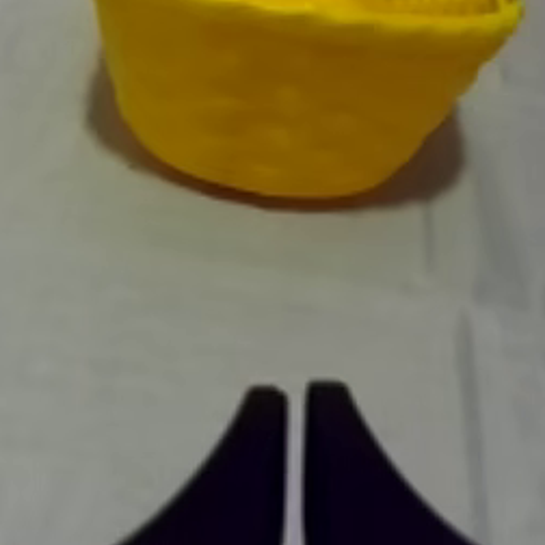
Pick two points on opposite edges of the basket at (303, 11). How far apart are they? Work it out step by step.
Real span ≈ 16.5 cm
Opposite edges: (98, 25), (517, 25)
Span in pixels = 517 - 98 = 419 px
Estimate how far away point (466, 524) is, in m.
0.28
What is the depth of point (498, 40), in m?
0.32
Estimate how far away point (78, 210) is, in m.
0.34
